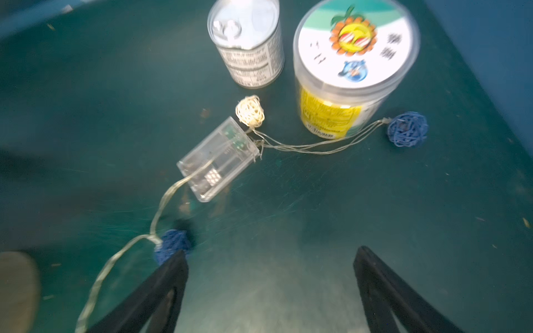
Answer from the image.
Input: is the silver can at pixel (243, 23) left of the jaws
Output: Yes
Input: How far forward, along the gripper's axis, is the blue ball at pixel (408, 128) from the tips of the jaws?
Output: For the fingertips to be even with the blue ball at pixel (408, 128), the arm must advance 0.112 meters.
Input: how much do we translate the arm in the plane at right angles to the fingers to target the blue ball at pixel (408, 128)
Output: The alignment correction needed for the blue ball at pixel (408, 128) in the tool frame is 0.131 meters right and 0.032 meters up.
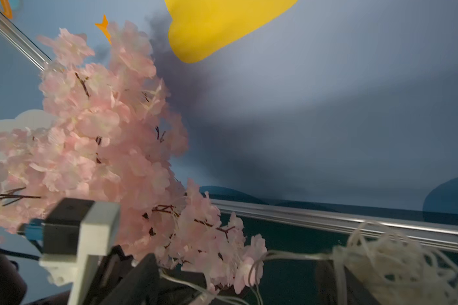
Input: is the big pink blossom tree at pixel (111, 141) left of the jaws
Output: Yes
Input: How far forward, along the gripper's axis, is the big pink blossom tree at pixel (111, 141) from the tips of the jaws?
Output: For the fingertips to be even with the big pink blossom tree at pixel (111, 141), the arm must advance 0.183 meters.
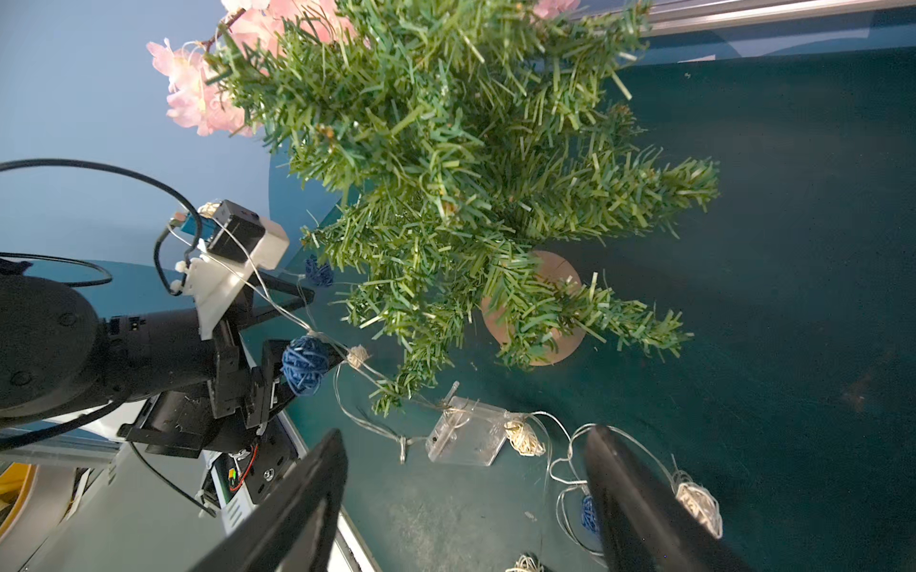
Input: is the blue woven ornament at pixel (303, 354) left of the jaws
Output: Yes
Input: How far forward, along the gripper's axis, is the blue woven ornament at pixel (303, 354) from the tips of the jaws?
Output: For the fingertips to be even with the blue woven ornament at pixel (303, 354), the arm must advance 0.151 meters.
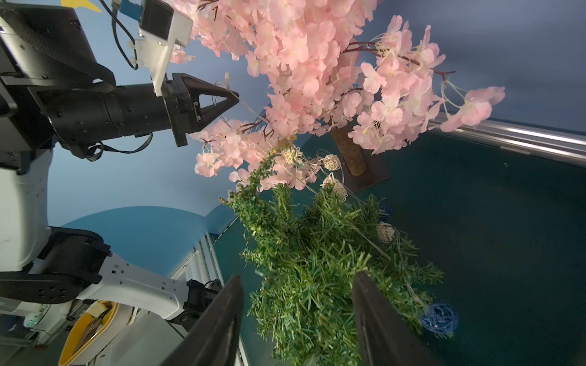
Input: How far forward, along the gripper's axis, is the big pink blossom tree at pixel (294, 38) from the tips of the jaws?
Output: For the fingertips to be even with the big pink blossom tree at pixel (294, 38), the arm must advance 0.244 meters.
